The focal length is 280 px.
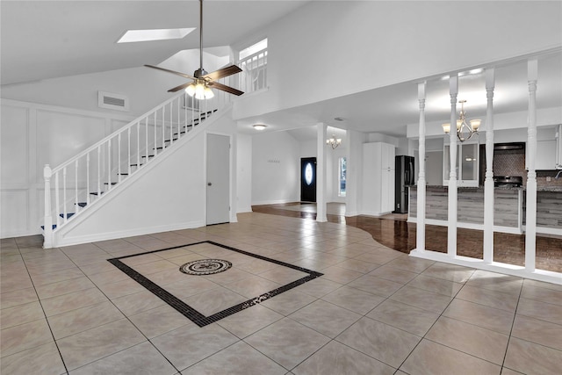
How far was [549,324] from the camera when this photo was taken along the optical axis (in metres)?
2.22

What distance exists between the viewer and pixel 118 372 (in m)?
1.66

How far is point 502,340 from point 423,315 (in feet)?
1.70

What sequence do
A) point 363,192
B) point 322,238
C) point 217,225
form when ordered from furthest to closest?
point 363,192 > point 217,225 > point 322,238

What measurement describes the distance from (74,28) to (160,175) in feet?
9.40

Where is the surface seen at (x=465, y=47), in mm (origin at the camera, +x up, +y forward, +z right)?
(1710, 3434, 2264)

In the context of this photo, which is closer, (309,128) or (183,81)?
(183,81)

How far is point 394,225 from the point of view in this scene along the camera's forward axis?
6848mm

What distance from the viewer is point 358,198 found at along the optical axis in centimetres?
859

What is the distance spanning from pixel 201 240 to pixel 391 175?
6.33 metres

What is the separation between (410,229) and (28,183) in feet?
26.0

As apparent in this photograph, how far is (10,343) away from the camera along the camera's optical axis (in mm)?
1938

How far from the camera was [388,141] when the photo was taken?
938cm

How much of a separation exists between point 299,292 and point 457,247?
3.29 metres

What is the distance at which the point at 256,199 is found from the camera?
11.6m

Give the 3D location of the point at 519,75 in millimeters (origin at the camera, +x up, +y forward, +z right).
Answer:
(1681, 4227, 3594)

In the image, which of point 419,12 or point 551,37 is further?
point 419,12

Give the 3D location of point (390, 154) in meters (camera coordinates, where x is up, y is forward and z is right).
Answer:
(1.06, 8.88, 3.46)

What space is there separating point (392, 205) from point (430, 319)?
23.7 ft

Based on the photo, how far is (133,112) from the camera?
679 cm

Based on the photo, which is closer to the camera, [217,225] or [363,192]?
[217,225]

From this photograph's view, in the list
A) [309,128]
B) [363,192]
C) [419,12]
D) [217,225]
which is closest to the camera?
[419,12]

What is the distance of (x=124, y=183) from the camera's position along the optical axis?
5277 mm
